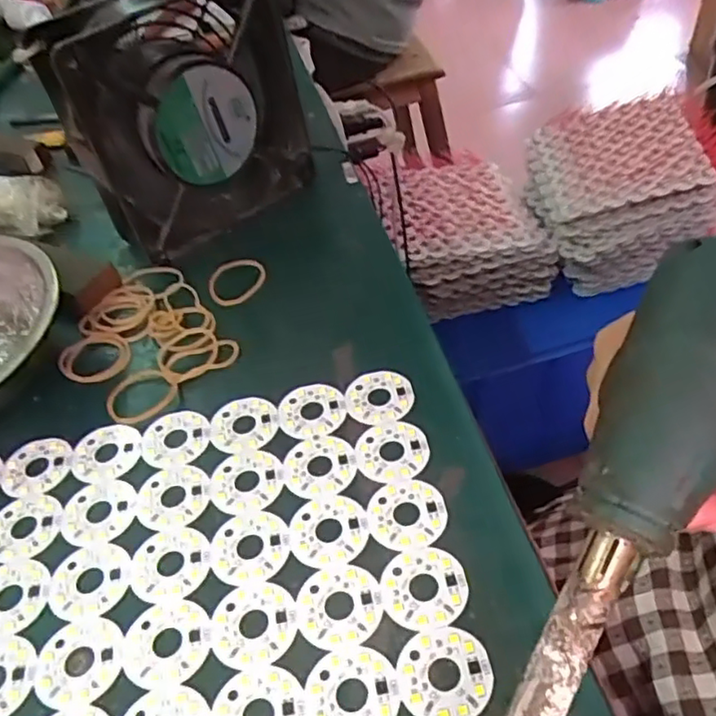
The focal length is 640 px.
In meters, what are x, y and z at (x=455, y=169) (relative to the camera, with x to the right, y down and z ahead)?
(0.160, -0.306, 1.070)

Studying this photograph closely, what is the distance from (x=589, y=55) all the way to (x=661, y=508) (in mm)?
2849

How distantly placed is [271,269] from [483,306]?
2.277 feet

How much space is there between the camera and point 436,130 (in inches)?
45.96

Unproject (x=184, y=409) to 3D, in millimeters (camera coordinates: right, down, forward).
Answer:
(-79, 24, 299)

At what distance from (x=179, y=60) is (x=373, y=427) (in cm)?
21.3

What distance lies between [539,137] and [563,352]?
0.356m

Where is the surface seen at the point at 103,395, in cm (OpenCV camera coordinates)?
(-12.1, 1.8, 31.4)

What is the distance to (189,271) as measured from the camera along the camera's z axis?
0.374m

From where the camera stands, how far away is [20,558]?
25.7cm

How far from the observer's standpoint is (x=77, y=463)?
11.27 inches

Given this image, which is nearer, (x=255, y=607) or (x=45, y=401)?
(x=255, y=607)

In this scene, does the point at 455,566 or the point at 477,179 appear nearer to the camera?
the point at 455,566

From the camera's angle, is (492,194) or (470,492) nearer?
(470,492)

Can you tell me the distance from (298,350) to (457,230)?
2.308 ft

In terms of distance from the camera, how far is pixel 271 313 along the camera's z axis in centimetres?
34.3

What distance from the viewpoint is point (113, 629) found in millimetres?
230

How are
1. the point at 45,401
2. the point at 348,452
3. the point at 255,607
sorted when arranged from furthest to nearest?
the point at 45,401, the point at 348,452, the point at 255,607

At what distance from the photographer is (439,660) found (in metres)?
0.207

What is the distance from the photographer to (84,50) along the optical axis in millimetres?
303

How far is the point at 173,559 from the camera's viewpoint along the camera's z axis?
0.810ft

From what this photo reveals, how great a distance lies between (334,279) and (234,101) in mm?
108

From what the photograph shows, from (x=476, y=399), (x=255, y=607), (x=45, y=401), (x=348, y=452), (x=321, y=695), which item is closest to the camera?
(x=321, y=695)
